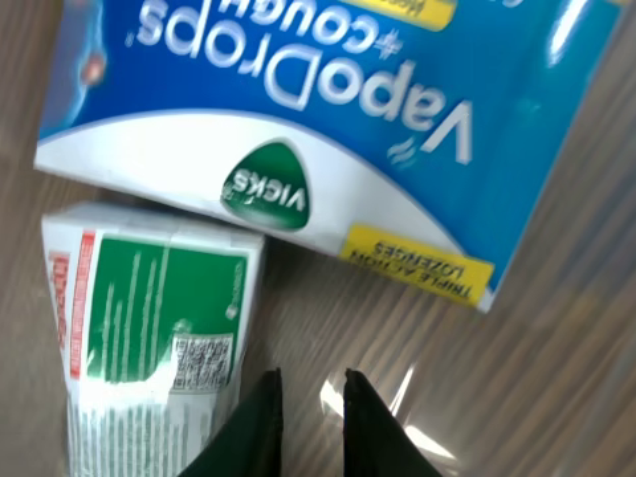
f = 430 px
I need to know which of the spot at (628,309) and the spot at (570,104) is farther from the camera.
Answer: spot at (628,309)
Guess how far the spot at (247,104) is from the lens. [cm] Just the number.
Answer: 8.8
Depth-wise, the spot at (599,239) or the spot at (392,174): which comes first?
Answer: spot at (392,174)
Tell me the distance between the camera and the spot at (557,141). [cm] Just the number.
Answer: 8.9
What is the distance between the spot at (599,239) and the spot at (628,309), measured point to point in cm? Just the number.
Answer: 2.6
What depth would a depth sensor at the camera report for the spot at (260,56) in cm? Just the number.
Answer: 8.6
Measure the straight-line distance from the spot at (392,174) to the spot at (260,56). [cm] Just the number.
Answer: 3.6
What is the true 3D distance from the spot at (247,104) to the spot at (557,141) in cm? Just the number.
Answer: 6.4
